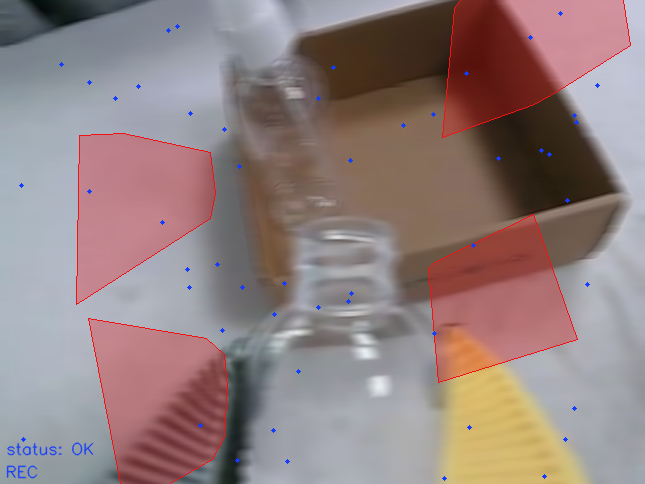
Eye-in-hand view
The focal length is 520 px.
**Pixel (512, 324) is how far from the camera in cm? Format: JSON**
{"value_cm": 24.4}

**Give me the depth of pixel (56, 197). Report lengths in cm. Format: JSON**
{"value_cm": 31.9}

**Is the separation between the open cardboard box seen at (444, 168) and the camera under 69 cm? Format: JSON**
{"value": true}

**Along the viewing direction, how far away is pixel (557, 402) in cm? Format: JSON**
{"value_cm": 22.4}

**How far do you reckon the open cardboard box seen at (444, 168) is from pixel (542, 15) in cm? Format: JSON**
{"value_cm": 14.4}

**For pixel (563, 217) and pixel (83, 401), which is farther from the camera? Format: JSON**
{"value": "pixel (83, 401)"}

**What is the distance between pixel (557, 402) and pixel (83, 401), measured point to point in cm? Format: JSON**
{"value_cm": 21.8}

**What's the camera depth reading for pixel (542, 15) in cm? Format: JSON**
{"value_cm": 34.9}

